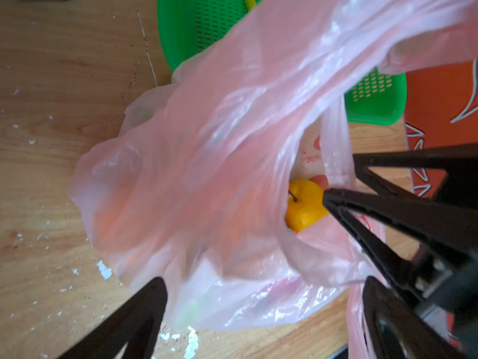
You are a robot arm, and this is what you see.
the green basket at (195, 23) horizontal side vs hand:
Left.
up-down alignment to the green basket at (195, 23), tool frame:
14 cm up.
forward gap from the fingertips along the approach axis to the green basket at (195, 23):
28 cm.
